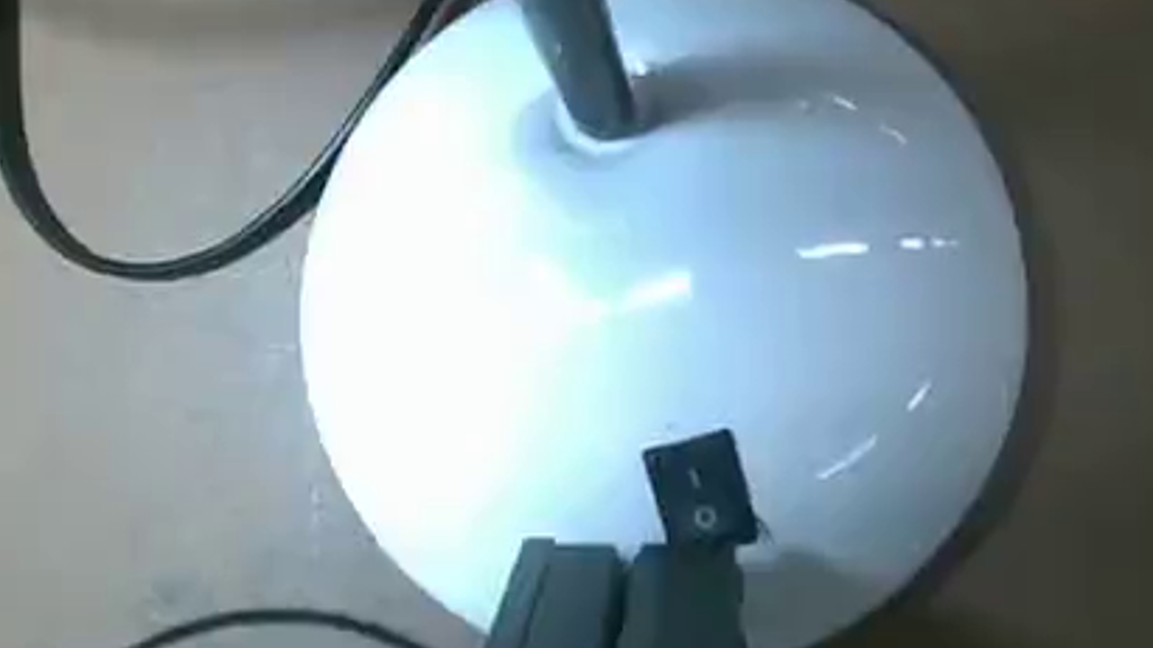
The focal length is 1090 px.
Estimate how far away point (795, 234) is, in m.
0.20
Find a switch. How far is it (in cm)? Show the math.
Pixel: (702, 489)
Edge pixels: (658, 508), (744, 482)
Size in pixels = √((744 − 658)² + (508 − 482)²) = 90 px
Real size ≈ 1.5 cm
Depth = focal length × real size / size in pixels = 1090 × 1.5 / 90 = 18.2 cm
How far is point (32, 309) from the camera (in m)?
0.22
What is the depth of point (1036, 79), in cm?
22.0
